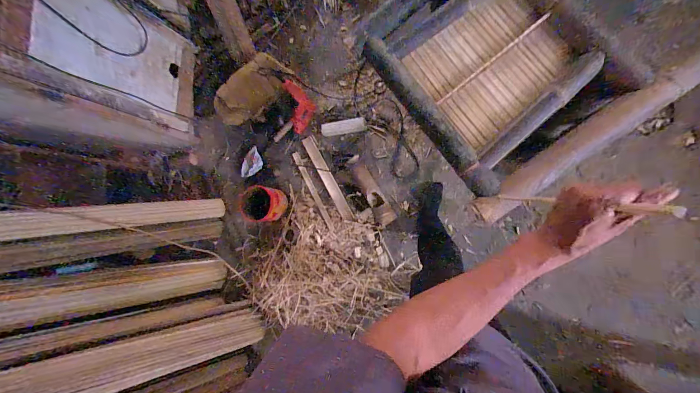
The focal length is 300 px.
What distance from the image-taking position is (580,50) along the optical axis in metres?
0.668

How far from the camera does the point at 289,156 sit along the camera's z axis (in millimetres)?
1283

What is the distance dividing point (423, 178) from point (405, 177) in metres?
0.071

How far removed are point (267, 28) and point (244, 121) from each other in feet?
1.284

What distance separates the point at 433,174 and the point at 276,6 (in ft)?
3.058

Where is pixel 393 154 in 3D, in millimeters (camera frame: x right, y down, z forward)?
(178, -170, 1217)

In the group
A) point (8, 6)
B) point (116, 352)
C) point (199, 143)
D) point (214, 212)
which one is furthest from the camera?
point (214, 212)

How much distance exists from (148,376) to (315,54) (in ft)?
4.584

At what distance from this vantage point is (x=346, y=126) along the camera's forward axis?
1.235m

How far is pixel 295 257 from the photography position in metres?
1.228

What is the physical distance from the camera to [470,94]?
2.437ft

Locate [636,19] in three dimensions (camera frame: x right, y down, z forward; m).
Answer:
(0.599, -0.371, 0.625)

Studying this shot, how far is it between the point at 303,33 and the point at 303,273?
1.008 metres

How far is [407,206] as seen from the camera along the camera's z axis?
3.948 ft

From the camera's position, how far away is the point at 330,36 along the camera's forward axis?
1.248 m

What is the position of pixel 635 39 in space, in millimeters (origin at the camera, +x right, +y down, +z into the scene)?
(602, -333, 631)

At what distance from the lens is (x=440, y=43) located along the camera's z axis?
757 millimetres

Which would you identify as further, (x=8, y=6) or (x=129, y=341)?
(x=129, y=341)

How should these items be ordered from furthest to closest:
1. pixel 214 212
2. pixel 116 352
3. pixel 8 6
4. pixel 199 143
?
pixel 214 212, pixel 199 143, pixel 116 352, pixel 8 6

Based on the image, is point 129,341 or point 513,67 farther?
point 129,341

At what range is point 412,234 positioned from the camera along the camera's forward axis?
3.930ft

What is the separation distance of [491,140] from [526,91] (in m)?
0.148

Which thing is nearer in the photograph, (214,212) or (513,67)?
(513,67)
